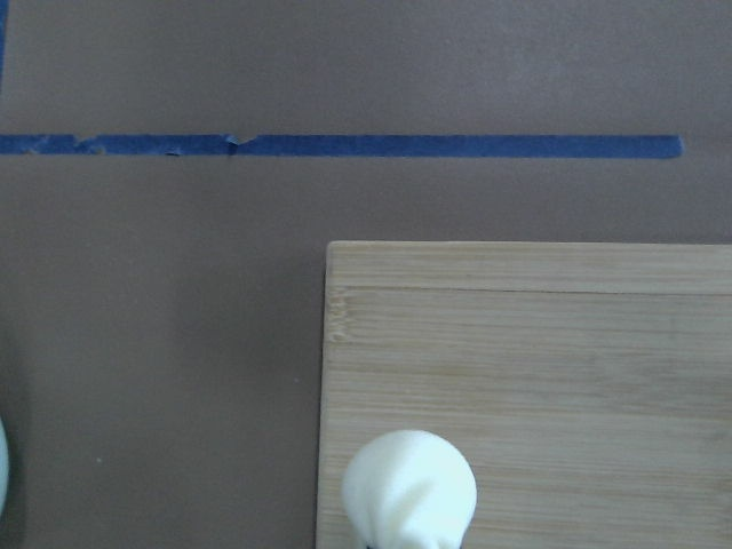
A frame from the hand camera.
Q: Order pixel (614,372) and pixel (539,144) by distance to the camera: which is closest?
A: Pixel (614,372)
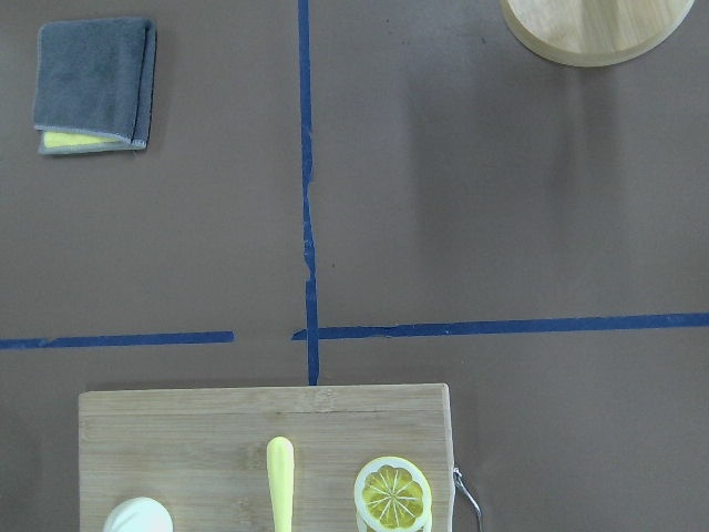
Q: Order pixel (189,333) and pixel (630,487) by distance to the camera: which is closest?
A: Pixel (630,487)
